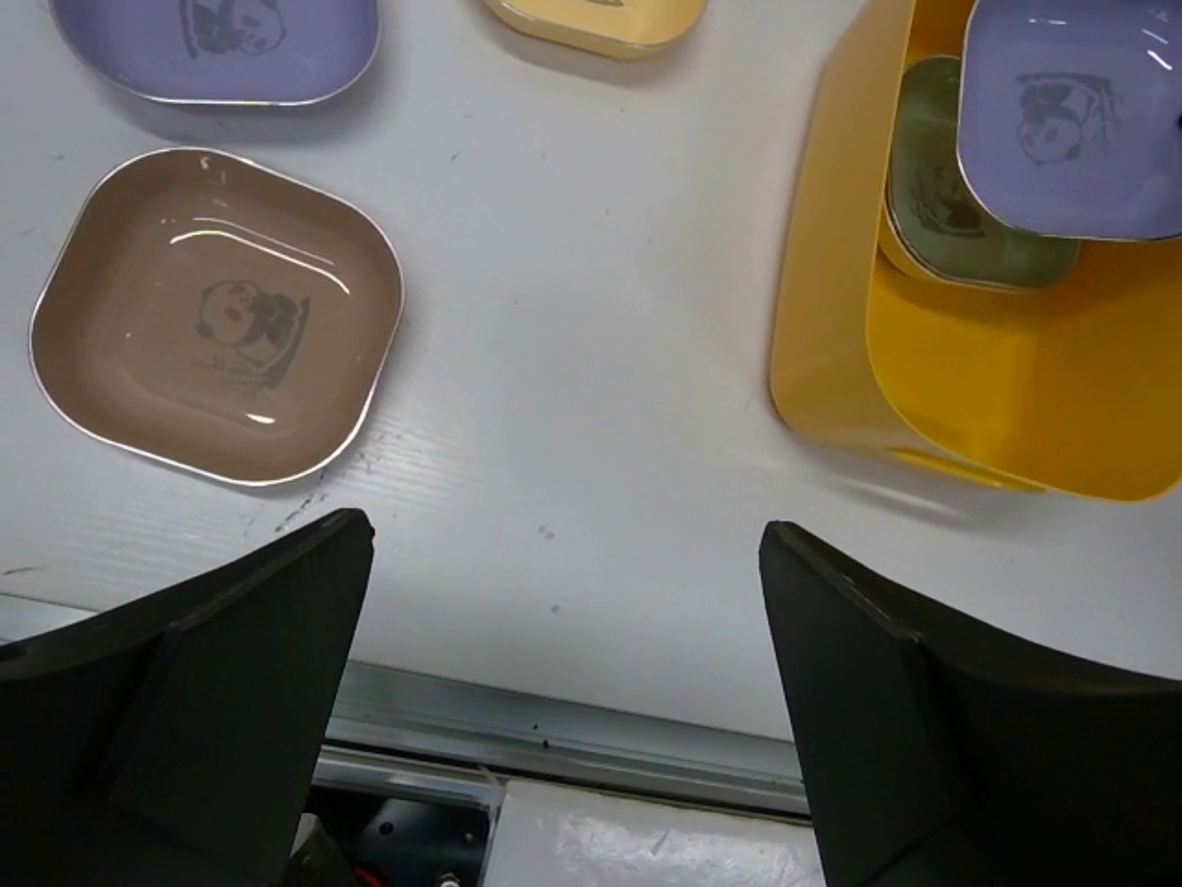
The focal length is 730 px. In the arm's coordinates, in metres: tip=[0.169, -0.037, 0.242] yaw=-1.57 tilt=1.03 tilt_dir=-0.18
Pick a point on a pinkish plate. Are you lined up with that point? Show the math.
Pinkish plate: pixel (218, 315)
Spot straight below the gripper: (451, 537)
Gap right in the picture ≈ -0.117 m
Gap up in the picture ≈ 0.107 m
Picture right, in the arm's axes = (cos(yaw), sin(yaw)) = (cos(-1.57), sin(-1.57)) = (0.001, -1.000)
Picture up, in the arm's axes = (-sin(yaw), cos(yaw)) = (1.000, 0.001)
Move = gap right * picture right + gap up * picture up = -0.117 * (0.001, -1.000) + 0.107 * (1.000, 0.001) = (0.107, 0.117) m
Goal = tip + move = (0.169, -0.037) + (0.107, 0.117) = (0.276, 0.080) m
Length of the move = sqrt(0.107^2 + 0.117^2) = 0.159 m
Lined up (within 0.02 m)? 0.159 >= 0.02, so no
